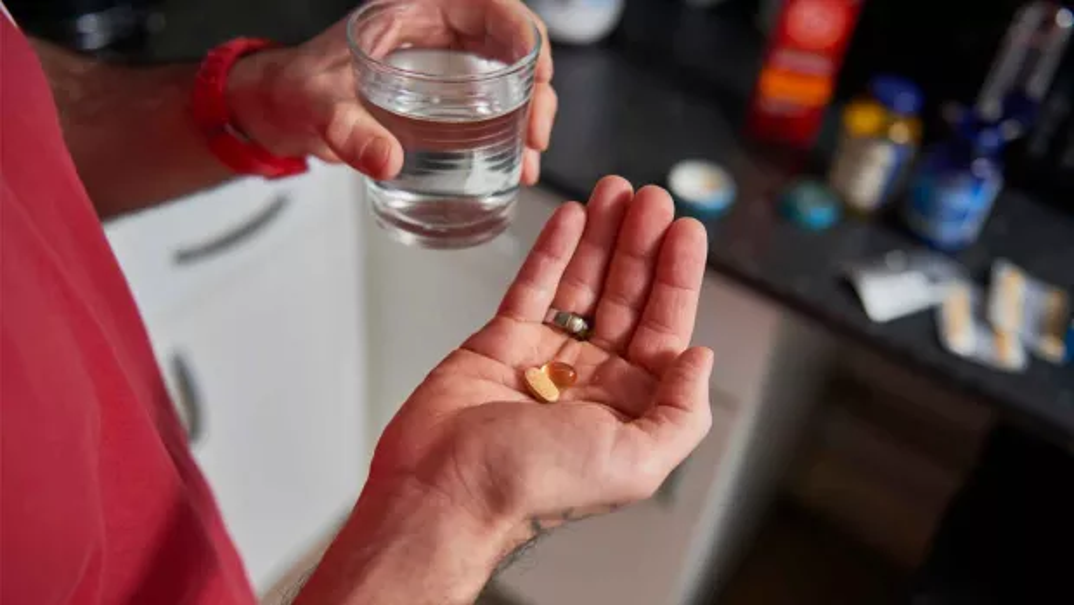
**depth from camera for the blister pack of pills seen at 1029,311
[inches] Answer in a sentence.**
The blister pack of pills seen at 1029,311 appears at a camera distance of 40.0 inches.

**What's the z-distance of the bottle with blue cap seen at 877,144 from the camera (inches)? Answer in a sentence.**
The bottle with blue cap seen at 877,144 is at a depth of 41.4 inches.

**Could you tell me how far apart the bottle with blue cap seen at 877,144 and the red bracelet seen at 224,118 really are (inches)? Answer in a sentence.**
A string stretched from the bottle with blue cap seen at 877,144 to the red bracelet seen at 224,118 would measure 18.1 inches.

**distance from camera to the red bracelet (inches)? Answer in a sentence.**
The image puts the red bracelet at a depth of 33.6 inches.

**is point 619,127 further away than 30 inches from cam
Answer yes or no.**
yes

